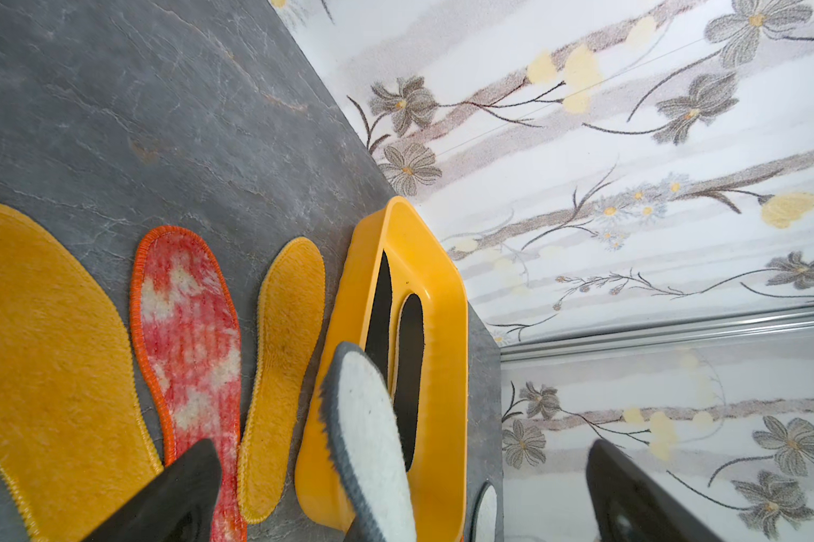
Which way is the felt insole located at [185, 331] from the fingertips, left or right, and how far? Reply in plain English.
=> Laterally, the felt insole located at [185, 331] lies away from the gripper tips by 6.3 in left.
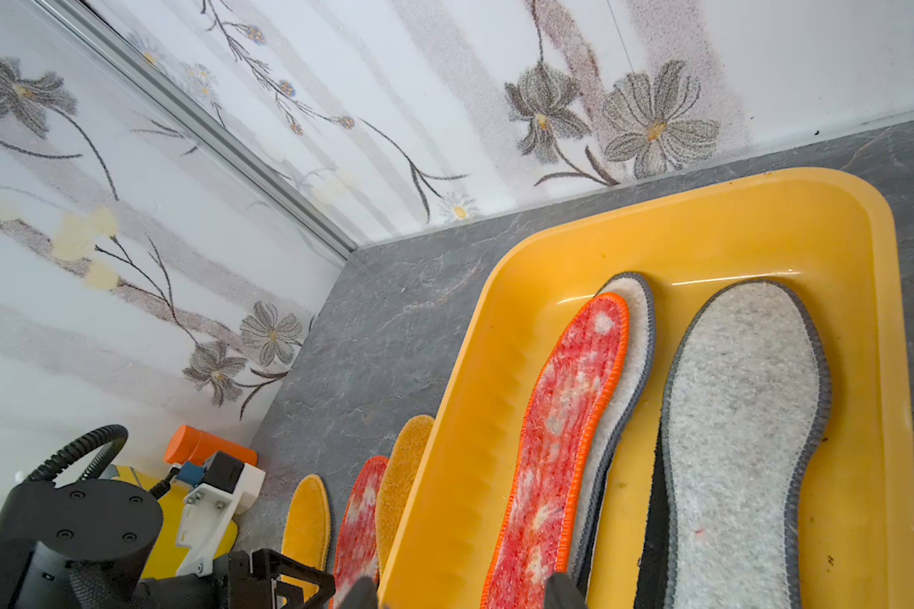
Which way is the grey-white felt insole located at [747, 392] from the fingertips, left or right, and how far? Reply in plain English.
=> Laterally, the grey-white felt insole located at [747, 392] lies away from the gripper tips by 6.6 in right.
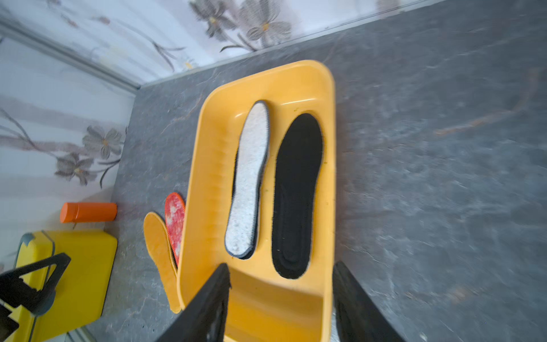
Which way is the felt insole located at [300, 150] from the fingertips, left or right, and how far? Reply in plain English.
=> Laterally, the felt insole located at [300, 150] lies away from the gripper tips by 1.4 in right.
